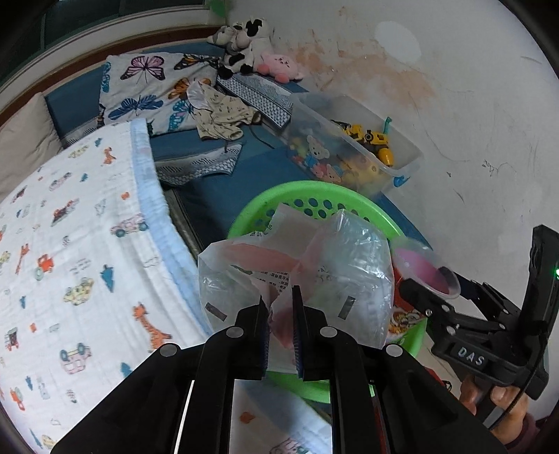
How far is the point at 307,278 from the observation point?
0.127 m

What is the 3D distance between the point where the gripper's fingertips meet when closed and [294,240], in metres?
0.037

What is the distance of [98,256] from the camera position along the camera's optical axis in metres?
0.177

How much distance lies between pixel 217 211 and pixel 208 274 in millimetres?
490

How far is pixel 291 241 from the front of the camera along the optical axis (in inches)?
5.56

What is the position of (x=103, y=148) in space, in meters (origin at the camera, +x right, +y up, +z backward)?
(-0.307, 0.156, -0.259)

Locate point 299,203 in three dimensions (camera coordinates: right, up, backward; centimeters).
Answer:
(2.8, 4.7, -29.0)

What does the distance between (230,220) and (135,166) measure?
0.354 m

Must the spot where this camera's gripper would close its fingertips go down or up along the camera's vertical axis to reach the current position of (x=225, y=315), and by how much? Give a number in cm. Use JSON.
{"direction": "down", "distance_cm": 1.9}

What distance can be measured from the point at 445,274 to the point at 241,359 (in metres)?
0.222

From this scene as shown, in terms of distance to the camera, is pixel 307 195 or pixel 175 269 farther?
pixel 307 195

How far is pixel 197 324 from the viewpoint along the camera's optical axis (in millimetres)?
173

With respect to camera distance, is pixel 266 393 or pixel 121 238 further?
pixel 121 238

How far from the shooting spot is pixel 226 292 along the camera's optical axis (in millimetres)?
139

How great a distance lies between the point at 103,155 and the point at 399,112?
2.871 feet

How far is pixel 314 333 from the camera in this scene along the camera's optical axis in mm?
76

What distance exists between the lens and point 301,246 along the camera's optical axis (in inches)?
5.74

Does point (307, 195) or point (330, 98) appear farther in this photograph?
point (330, 98)

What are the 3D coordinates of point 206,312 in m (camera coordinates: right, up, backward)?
(-0.051, -0.053, -0.140)

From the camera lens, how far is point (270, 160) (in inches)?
30.03

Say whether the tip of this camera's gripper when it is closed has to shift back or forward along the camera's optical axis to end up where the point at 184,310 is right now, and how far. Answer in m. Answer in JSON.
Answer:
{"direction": "forward", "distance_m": 0.046}

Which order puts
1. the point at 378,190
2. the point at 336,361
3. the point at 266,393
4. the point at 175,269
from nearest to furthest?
the point at 336,361 → the point at 266,393 → the point at 175,269 → the point at 378,190

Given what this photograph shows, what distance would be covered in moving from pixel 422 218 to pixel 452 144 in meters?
0.327

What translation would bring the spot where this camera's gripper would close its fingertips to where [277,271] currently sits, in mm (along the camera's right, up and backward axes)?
(-1, 14, -1)

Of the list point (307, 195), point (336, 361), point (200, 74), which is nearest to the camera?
point (336, 361)

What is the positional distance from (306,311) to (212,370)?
0.049 meters

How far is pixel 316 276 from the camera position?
12.5 cm
